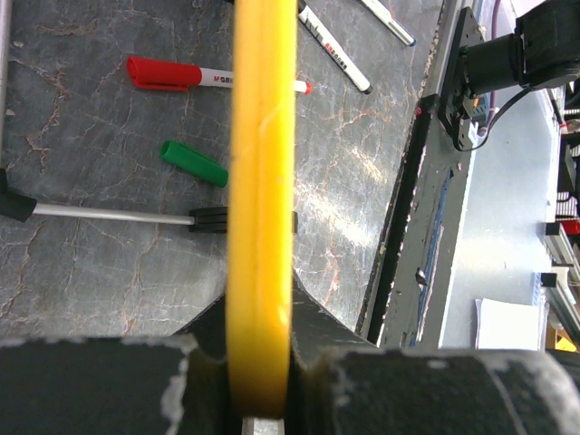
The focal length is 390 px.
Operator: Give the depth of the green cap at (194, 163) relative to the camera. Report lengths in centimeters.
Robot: 22.1
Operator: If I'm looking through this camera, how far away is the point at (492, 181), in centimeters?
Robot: 61.0
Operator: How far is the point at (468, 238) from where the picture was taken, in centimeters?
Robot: 53.1
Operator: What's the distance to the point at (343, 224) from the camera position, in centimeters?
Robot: 33.3
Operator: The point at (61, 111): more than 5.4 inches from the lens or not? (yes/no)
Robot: Yes.
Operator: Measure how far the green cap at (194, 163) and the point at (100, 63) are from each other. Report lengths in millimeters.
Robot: 68
